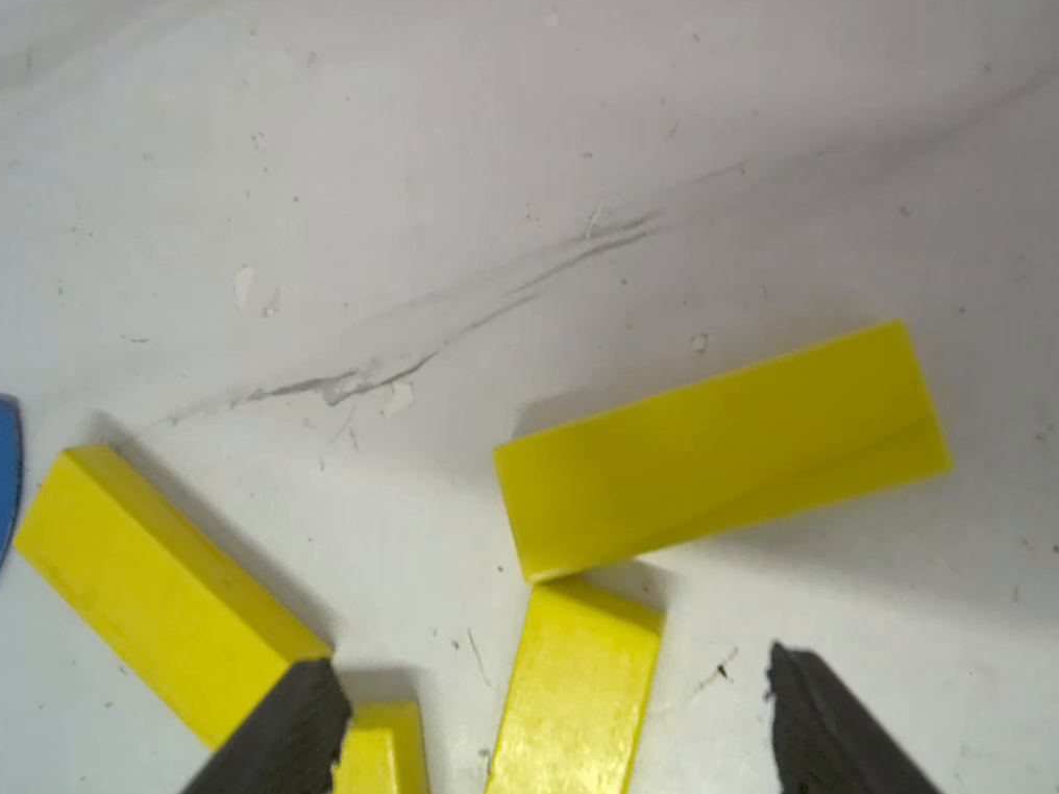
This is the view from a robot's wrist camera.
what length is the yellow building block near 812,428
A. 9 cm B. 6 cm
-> A. 9 cm
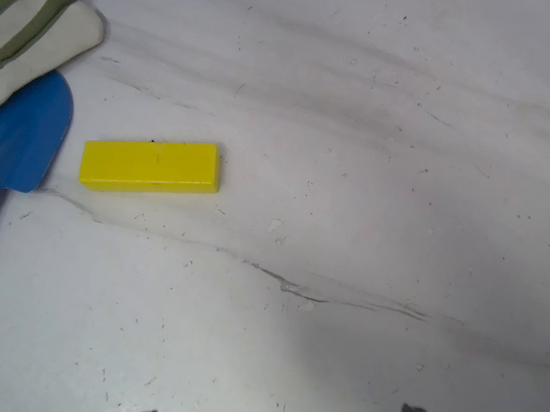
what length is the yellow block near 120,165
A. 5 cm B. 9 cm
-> B. 9 cm
